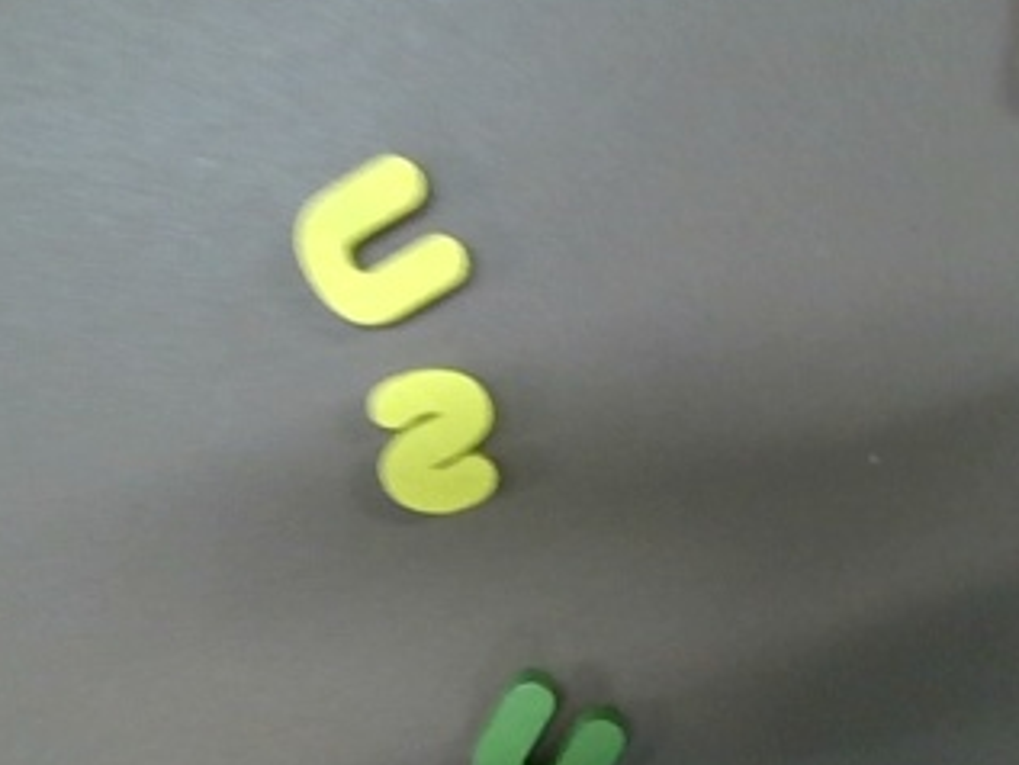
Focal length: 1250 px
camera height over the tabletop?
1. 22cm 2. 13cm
1

